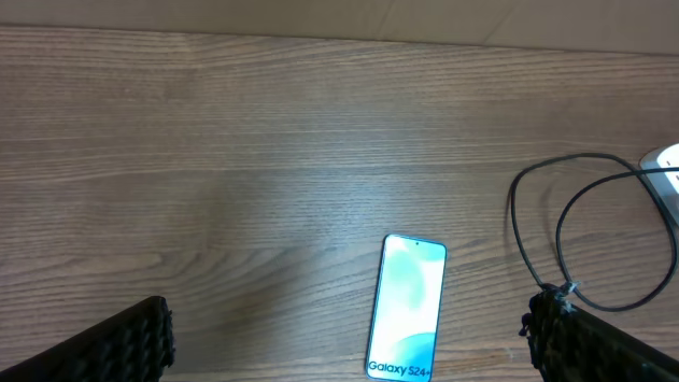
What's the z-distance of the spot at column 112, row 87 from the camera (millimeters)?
about 386 millimeters
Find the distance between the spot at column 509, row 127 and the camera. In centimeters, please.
about 45.4 centimeters
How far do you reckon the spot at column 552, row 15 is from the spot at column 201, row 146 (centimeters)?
about 43.9 centimeters
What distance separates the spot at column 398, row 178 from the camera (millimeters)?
about 421 millimeters
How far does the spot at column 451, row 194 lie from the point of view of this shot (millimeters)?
about 428 millimeters
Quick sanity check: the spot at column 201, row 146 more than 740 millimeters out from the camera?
no
